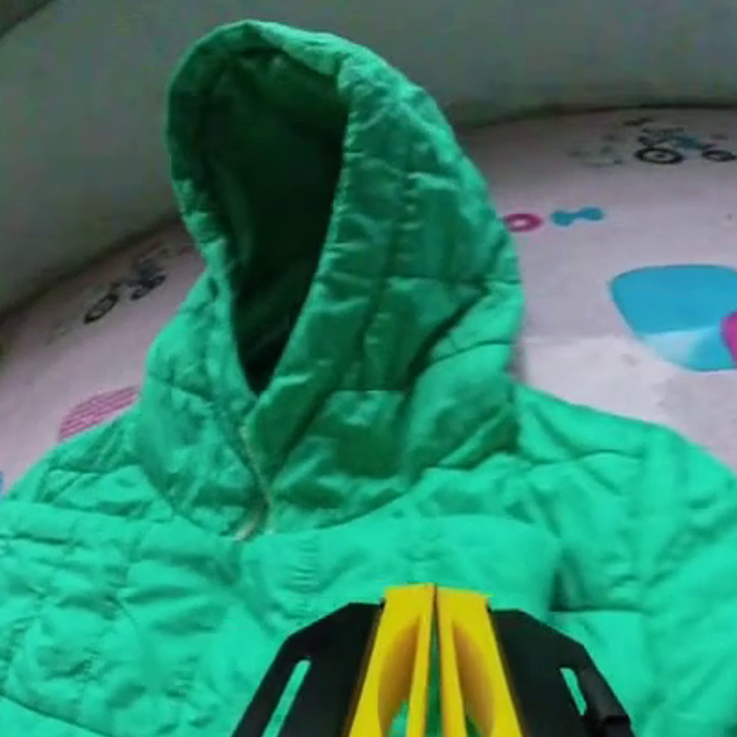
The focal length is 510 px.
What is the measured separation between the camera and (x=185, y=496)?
0.792 ft

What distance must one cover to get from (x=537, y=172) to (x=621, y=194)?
8.5cm

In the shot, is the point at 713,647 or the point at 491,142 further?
the point at 491,142

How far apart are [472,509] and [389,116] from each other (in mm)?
170

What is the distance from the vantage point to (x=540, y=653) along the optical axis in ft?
0.26

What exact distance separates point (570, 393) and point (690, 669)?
0.538 feet

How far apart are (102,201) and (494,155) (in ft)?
1.49

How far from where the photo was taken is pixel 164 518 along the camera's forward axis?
0.24 metres

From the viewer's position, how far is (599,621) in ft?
0.41

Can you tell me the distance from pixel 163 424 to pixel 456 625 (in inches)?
8.39

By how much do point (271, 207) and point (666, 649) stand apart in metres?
0.32

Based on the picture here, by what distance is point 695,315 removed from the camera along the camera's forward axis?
0.28 meters

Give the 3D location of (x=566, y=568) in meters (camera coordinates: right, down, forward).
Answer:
(0.062, 0.059, 0.143)

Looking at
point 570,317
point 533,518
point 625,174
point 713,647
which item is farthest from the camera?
point 625,174

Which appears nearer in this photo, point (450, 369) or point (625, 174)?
point (450, 369)

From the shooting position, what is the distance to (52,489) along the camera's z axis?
28.5 centimetres

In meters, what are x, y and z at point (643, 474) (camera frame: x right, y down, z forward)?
(0.092, 0.030, 0.156)

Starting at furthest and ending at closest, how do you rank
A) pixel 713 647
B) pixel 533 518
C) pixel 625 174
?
pixel 625 174 → pixel 533 518 → pixel 713 647

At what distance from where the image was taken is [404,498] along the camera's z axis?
20.4 cm

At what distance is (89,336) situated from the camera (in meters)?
0.50

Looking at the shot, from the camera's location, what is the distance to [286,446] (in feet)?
0.73

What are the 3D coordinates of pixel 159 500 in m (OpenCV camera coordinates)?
(-0.107, 0.059, 0.248)

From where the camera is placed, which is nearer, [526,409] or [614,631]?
[614,631]
